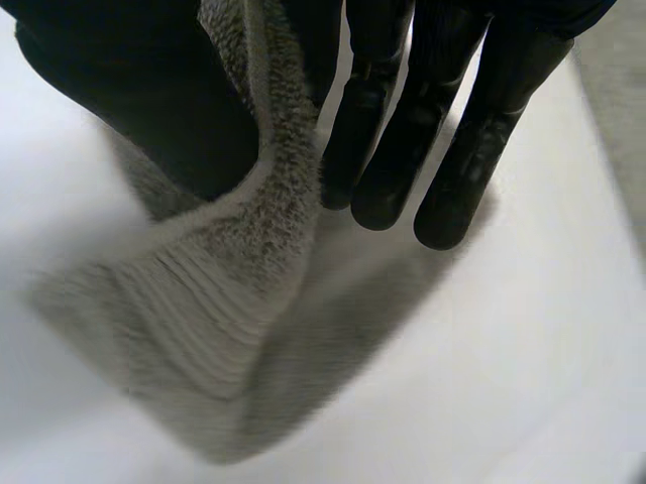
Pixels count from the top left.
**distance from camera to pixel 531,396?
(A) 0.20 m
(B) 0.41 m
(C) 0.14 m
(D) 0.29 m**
B

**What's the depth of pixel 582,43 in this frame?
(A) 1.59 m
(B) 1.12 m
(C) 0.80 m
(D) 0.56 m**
D

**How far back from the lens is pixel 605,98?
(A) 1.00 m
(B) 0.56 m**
B

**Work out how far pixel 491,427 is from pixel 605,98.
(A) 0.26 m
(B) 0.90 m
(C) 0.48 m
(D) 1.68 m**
C

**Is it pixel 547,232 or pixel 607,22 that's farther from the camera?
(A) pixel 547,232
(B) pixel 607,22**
B

